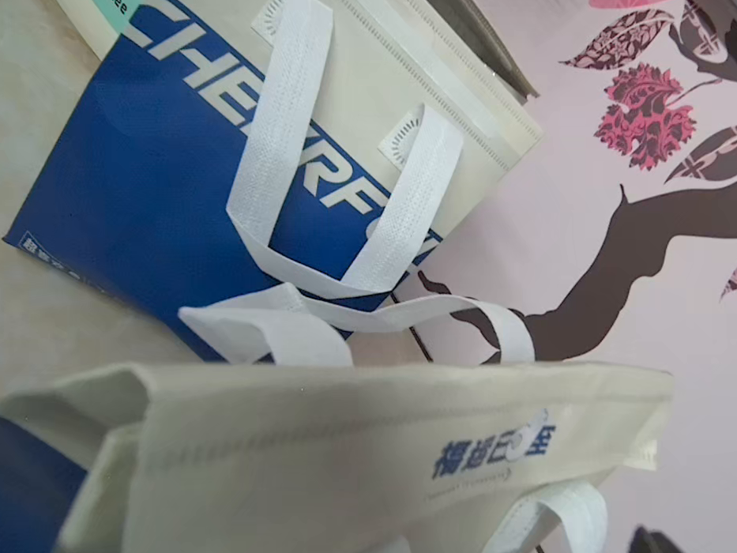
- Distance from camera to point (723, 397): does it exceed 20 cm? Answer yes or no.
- Yes.
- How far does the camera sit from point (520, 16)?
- 50.0 cm.
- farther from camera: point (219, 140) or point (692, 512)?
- Point (692, 512).
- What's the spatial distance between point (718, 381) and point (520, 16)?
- 36.9 cm.
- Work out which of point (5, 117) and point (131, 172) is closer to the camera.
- Point (131, 172).
